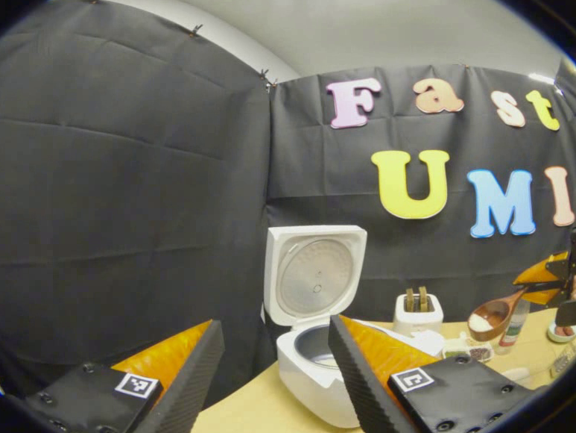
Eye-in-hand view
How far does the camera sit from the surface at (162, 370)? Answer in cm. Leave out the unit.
7.6
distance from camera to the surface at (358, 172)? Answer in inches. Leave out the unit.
41.1
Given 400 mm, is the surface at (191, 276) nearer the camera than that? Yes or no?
no
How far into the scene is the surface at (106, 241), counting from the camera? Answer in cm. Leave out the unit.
58.3
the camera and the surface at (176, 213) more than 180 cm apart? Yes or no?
no
